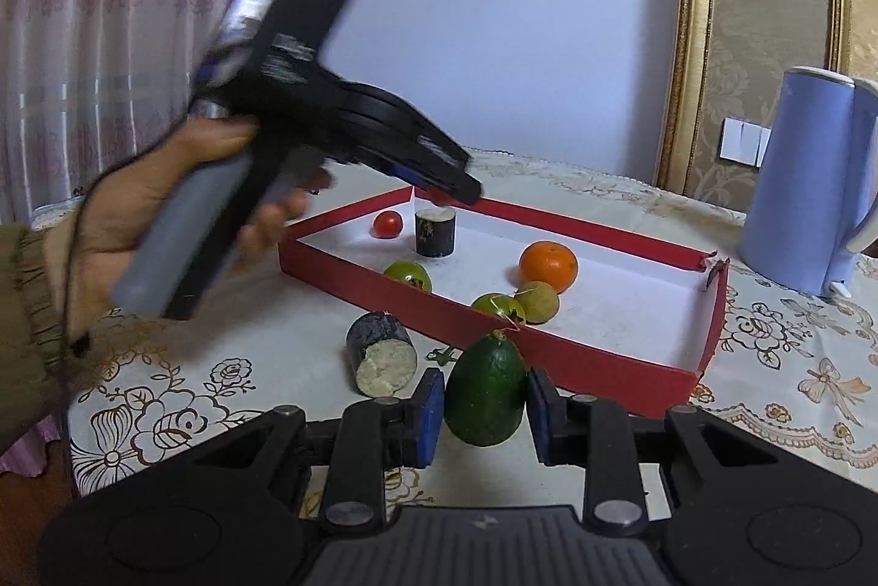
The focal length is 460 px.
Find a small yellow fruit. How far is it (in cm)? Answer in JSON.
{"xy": [538, 299], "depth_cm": 29.5}
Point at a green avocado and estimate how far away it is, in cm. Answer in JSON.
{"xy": [484, 390], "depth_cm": 13.2}
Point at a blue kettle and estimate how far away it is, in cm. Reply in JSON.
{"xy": [814, 216], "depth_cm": 37.0}
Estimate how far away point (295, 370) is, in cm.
24.0
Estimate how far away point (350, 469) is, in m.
0.07
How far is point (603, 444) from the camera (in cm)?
7.6
